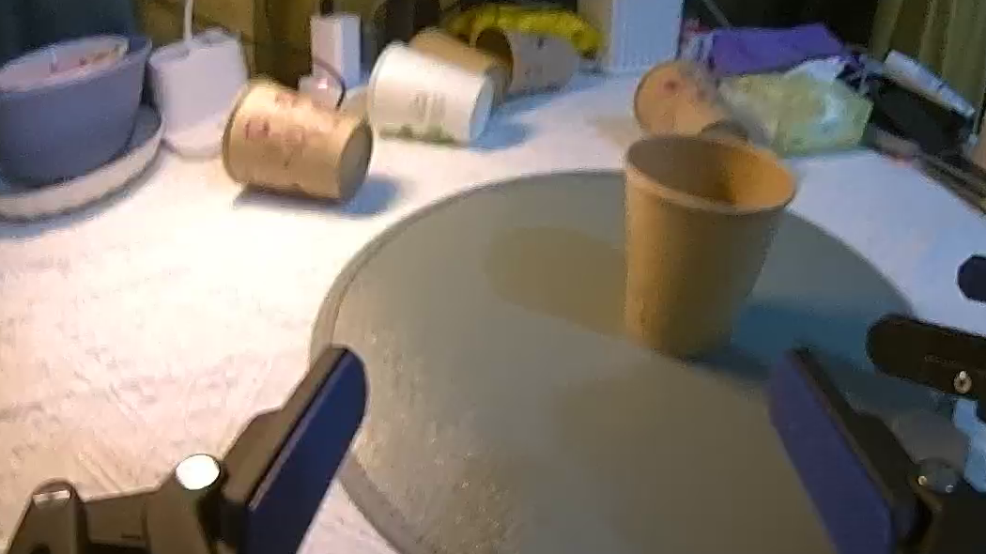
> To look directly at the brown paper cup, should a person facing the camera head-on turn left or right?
left
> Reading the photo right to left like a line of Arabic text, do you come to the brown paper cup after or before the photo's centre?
before
